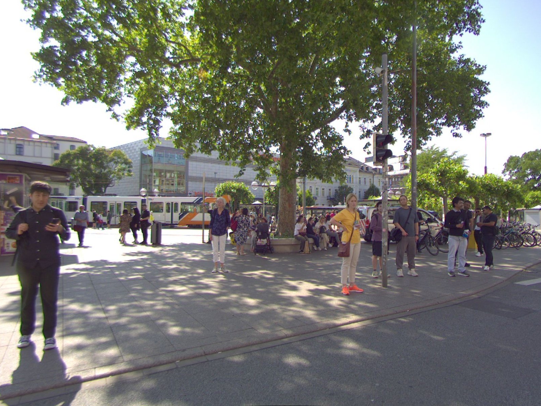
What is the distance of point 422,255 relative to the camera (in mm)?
10810

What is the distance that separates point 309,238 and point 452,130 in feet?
35.4

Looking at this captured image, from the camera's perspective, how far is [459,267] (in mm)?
7785

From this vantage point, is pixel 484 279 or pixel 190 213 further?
pixel 190 213

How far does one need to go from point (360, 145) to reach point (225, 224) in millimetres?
11124

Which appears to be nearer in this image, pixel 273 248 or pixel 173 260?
pixel 173 260

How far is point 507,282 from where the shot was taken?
21.8ft

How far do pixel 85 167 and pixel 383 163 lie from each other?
2350 inches

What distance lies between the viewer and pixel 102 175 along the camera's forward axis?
59.1 m

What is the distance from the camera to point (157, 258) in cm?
980

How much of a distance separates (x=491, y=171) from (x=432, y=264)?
23.2 metres

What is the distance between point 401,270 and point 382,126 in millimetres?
3483

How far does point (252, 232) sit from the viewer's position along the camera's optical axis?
41.1 ft

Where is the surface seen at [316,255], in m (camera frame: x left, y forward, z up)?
(-1.53, 10.81, -1.66)

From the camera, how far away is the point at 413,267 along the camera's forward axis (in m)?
8.35

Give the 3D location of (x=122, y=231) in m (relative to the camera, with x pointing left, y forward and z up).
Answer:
(6.52, 15.07, -1.23)

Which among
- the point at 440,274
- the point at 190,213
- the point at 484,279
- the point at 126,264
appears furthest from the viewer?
the point at 190,213

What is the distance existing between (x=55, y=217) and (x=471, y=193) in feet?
98.7

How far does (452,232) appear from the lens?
7.68 metres

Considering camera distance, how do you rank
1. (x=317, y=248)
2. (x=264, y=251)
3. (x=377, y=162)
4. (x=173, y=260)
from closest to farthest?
(x=377, y=162)
(x=173, y=260)
(x=264, y=251)
(x=317, y=248)

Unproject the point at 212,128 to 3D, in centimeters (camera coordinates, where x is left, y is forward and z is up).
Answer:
(200, 1165, 249)

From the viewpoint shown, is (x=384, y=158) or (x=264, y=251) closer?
(x=384, y=158)

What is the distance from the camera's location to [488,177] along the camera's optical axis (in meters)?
25.8
